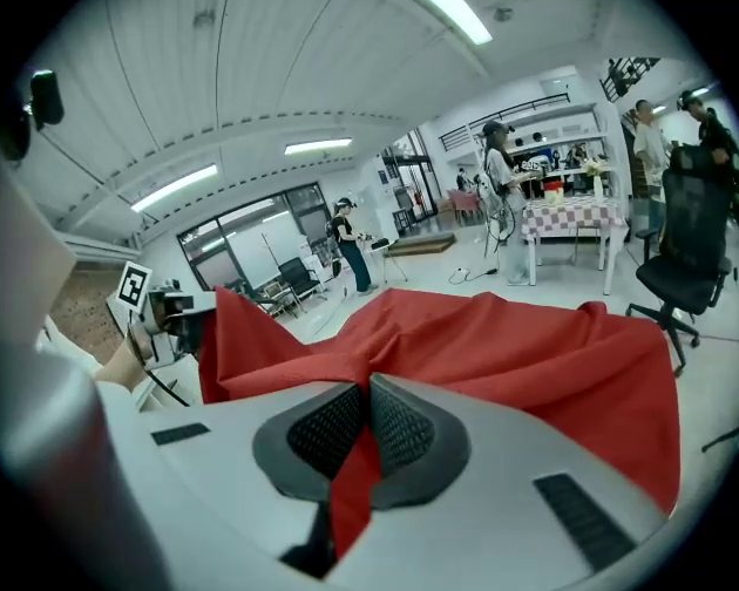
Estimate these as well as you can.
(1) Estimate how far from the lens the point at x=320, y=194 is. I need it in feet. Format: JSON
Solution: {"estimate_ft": 13.3}
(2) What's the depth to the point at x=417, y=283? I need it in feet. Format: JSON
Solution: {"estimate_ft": 8.2}
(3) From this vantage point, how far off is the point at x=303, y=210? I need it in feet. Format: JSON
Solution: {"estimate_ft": 12.9}
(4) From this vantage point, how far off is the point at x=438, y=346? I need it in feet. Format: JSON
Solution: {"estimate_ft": 1.1}
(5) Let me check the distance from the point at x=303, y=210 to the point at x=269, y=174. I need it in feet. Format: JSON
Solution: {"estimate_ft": 3.8}
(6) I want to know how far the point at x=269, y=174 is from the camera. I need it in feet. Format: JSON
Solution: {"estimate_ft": 9.8}
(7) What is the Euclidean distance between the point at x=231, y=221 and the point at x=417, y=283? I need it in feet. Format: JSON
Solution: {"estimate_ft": 12.9}
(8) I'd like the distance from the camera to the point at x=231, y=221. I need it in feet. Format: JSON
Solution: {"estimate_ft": 10.0}
